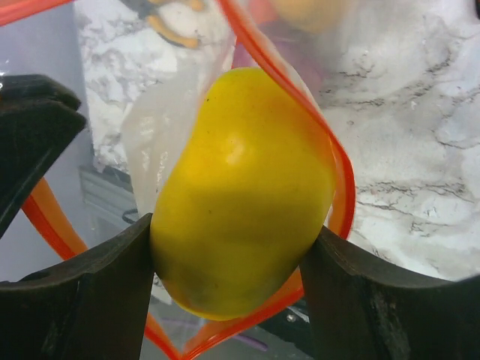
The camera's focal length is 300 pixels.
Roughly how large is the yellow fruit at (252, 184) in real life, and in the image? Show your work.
Real size ≈ 8.7 cm
Edges: (192, 312), (293, 99)
Apparent size = √((293 − 192)² + (312 − 99)²) = 236 px
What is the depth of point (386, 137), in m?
0.256
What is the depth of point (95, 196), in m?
0.581
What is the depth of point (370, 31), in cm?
23.8
